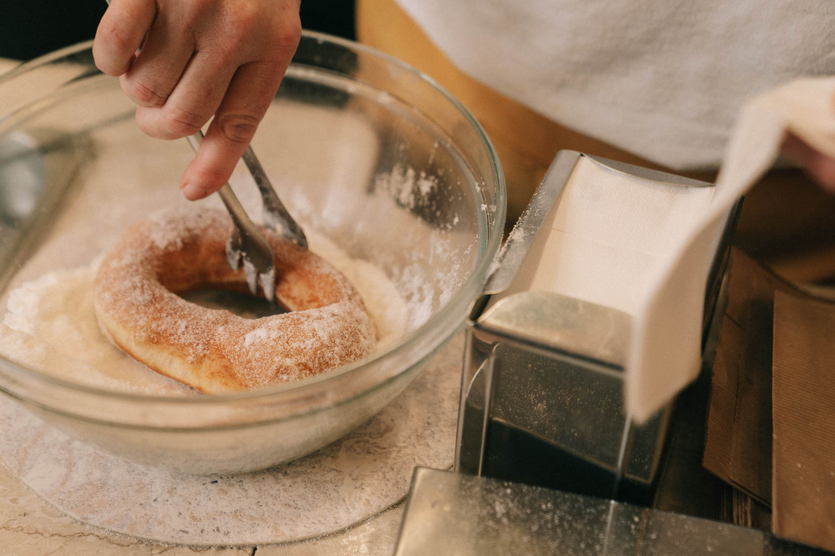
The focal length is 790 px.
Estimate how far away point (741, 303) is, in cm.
35.6
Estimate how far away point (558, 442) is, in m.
0.295
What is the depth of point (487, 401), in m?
0.294
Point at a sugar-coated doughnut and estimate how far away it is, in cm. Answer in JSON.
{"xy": [223, 332], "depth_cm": 35.1}
